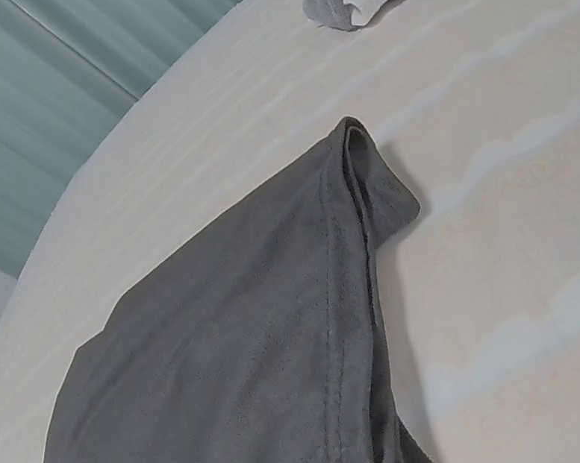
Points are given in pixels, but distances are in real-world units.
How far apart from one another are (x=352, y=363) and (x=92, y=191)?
0.92 meters

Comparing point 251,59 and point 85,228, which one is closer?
point 251,59

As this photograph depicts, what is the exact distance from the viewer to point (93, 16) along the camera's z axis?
1.46 meters

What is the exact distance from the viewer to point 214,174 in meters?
0.35

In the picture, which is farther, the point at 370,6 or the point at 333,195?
the point at 370,6

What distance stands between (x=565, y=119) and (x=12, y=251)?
287.1cm

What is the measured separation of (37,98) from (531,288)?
2.11m

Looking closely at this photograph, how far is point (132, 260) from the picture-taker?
385 mm

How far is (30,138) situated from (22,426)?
1.84 m

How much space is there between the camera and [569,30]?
0.547 ft

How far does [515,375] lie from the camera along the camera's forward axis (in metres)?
0.10

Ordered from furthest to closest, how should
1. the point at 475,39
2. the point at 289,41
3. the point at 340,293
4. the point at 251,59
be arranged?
the point at 251,59
the point at 289,41
the point at 475,39
the point at 340,293

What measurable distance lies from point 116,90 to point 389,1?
5.497 ft

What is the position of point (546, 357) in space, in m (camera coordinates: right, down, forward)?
(0.074, 0.034, 0.093)

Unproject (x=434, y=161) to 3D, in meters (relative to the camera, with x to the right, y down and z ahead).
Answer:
(0.067, -0.034, 0.176)

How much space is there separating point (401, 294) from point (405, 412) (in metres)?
0.05

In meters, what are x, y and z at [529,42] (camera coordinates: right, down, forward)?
(0.126, -0.108, 0.182)

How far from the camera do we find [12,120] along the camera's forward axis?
1711 mm

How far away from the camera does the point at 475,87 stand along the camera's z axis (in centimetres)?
18.8

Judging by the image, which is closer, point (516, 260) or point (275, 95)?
point (516, 260)

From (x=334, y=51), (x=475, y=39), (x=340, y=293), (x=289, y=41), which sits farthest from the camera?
(x=289, y=41)

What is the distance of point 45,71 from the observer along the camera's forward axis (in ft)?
5.19

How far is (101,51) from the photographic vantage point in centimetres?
156.3
